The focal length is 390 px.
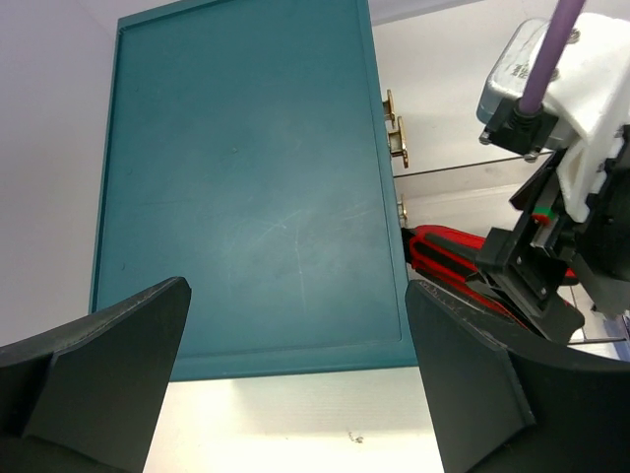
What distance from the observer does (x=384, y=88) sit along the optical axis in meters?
0.539

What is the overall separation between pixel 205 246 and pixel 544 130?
0.709 ft

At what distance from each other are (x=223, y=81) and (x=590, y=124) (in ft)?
0.862

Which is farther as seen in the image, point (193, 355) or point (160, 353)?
point (193, 355)

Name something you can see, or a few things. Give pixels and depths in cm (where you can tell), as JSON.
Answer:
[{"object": "brass knob", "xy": [394, 138]}, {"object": "teal chest", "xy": [247, 197], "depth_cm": 28.0}]

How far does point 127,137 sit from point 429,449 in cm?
42.6

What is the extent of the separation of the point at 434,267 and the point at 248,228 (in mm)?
181

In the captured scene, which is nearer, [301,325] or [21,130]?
[301,325]

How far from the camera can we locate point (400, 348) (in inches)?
8.83

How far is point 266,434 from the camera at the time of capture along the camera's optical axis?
1.483 feet

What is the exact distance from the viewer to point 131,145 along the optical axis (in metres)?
0.319

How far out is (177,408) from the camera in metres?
0.488

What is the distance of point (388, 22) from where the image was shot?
1.869 ft

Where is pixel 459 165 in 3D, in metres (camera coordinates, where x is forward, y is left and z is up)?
(0.483, -0.187, 0.098)

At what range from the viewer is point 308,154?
277 millimetres

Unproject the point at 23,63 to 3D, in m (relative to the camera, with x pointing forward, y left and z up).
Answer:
(0.452, 0.342, 0.213)

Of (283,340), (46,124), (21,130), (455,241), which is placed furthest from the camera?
(46,124)

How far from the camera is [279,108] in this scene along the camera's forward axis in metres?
0.294
